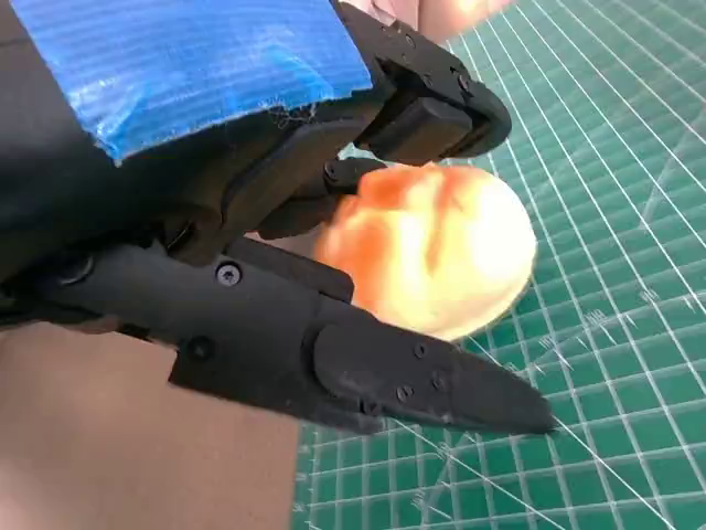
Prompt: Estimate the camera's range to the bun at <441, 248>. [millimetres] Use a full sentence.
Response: The distance from the camera to the bun at <441, 248> is 130 millimeters.

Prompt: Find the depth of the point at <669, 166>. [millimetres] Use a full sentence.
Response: The range from the camera to the point at <669, 166> is 146 millimeters.

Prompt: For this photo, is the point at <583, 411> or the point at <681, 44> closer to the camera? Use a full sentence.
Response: Checking the point at <583, 411> against the point at <681, 44>, the one with less depth is the point at <583, 411>.

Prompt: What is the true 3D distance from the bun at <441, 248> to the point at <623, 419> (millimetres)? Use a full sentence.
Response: A string stretched from the bun at <441, 248> to the point at <623, 419> would measure 65 millimeters.

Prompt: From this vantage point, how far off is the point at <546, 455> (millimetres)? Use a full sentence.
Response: In this image, the depth of the point at <546, 455> is roughly 114 millimeters.

